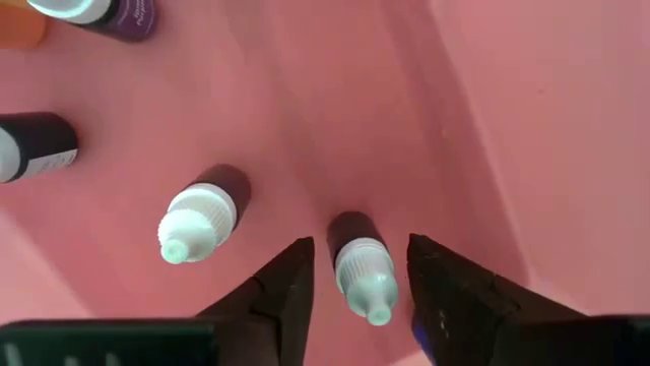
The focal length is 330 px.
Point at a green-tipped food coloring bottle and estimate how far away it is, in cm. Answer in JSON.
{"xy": [363, 275], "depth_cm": 8.4}
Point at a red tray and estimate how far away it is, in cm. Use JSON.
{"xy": [528, 121], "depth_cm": 11.9}
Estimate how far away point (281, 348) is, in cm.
6.3
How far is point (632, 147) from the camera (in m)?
0.124
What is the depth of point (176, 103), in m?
0.112
